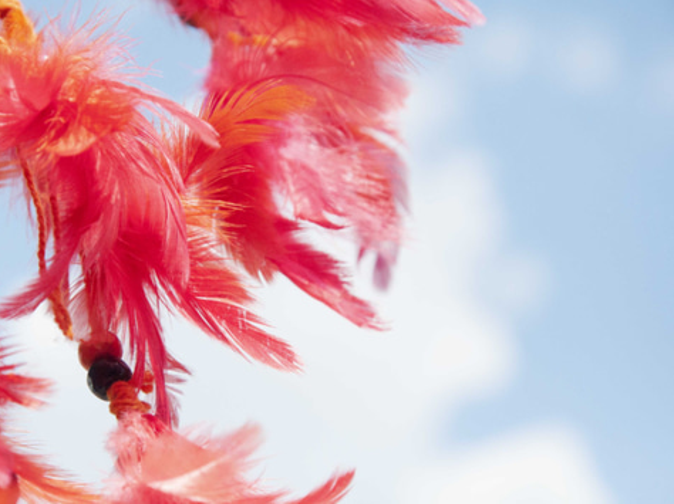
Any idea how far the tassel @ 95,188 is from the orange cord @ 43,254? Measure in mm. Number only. 23
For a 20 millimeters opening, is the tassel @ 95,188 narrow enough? no
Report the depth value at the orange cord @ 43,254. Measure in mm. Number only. 319
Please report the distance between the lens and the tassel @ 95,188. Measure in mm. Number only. 312
